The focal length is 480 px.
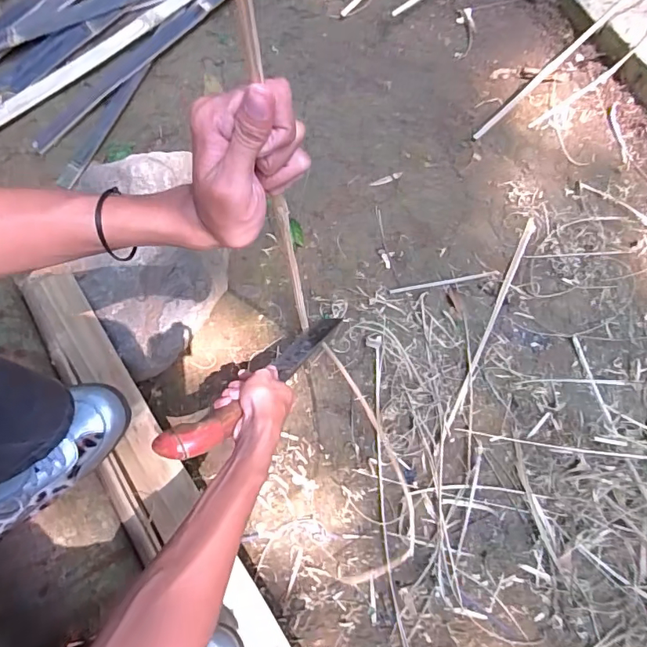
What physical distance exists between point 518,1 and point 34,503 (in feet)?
3.662

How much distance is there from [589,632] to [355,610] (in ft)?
1.146

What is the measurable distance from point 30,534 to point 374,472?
46.2 centimetres

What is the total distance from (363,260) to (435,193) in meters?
0.184

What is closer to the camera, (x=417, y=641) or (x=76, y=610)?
(x=76, y=610)

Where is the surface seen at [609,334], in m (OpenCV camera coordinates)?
(0.490, 0.019, 0.822)

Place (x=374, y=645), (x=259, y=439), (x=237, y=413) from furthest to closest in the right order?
(x=374, y=645), (x=237, y=413), (x=259, y=439)

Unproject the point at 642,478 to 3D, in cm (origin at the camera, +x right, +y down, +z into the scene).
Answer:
(49.3, 23.9, 74.3)

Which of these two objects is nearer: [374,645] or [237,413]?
[237,413]

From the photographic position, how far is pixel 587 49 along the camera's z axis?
89.0cm

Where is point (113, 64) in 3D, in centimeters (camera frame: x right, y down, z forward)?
(-39.2, -48.4, 89.8)

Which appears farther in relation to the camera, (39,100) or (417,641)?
(39,100)

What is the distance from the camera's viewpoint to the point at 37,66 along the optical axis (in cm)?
90.2

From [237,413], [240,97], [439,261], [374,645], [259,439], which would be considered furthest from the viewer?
[439,261]

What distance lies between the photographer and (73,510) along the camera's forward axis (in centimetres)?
52.2

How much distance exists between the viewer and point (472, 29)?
913mm

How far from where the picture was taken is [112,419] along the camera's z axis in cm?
50.0

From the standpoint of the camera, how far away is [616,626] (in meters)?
0.717

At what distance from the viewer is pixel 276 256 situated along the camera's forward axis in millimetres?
829

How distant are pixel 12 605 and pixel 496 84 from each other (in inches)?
41.42

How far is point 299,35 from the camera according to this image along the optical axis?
922mm

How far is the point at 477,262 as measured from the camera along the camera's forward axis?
0.840 meters

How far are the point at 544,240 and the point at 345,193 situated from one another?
36.6 centimetres
